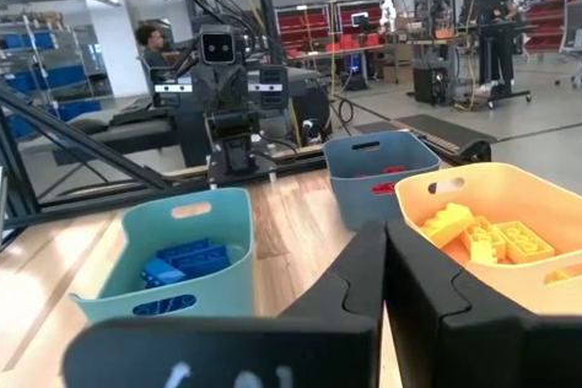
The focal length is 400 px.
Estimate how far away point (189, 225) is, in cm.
47.0
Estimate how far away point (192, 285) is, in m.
0.273
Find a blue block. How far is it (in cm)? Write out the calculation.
Position in the image: (205, 263)
Edges: (179, 269), (227, 255)
Size in pixels = √((227 - 179)² + (269 - 255)²) = 50 px
Actual size ≈ 5.1 cm
Depth = focal length · actual size / size in pixels = 400 · 5.1 / 50 = 40.8 cm
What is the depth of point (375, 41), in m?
4.763
